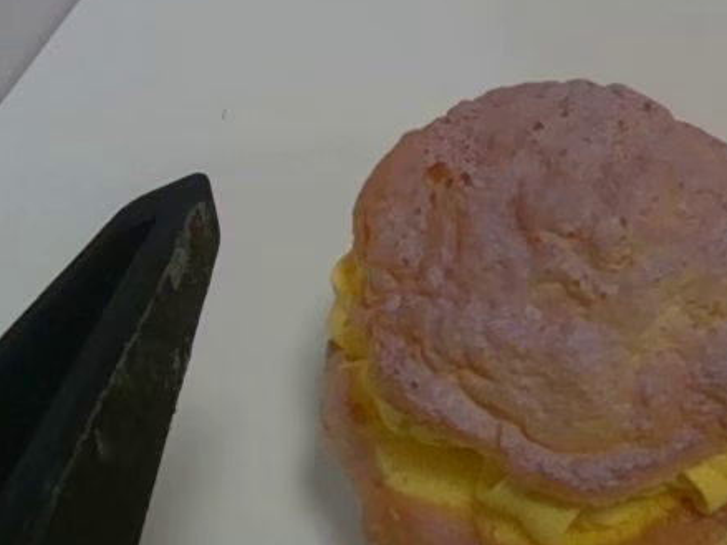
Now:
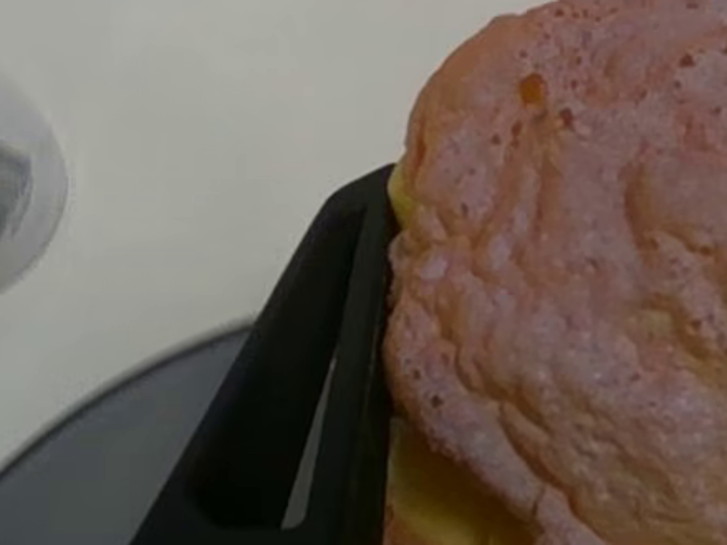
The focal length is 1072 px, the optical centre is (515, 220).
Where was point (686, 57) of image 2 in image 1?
moved
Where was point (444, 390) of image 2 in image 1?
moved
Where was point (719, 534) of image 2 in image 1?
moved
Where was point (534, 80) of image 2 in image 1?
moved
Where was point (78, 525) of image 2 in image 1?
out of view
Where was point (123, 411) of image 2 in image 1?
out of view
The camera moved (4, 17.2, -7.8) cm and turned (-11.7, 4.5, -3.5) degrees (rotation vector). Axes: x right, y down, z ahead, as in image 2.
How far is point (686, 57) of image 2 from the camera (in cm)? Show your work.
Same point in image 1: it moved, so can't triangulate
Depth by eye ≈ 9.6 cm
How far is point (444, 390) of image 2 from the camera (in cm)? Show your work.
Same point in image 1: it moved, so can't triangulate
Depth by eye ≈ 9.0 cm
